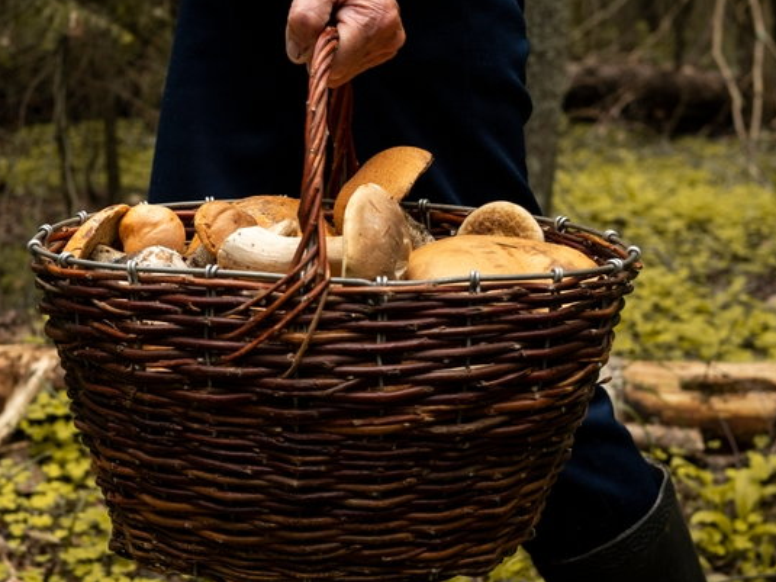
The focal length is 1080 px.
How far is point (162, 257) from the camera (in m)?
1.197
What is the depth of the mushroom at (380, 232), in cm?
115.0
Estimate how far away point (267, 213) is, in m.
1.350
